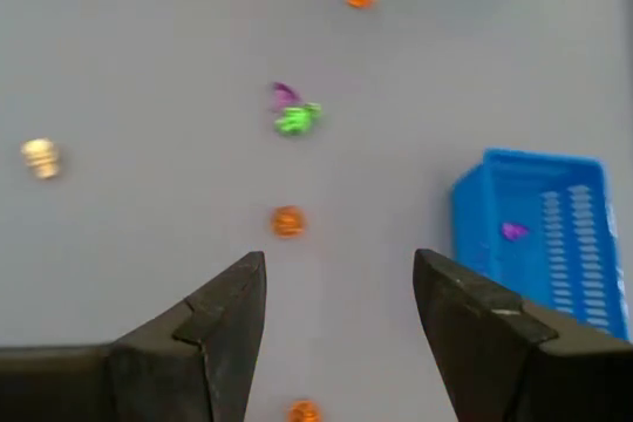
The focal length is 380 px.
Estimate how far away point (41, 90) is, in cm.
25.9
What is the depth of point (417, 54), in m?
0.34
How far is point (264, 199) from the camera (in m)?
0.28
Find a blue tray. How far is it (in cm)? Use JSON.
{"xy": [545, 236], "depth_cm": 33.0}
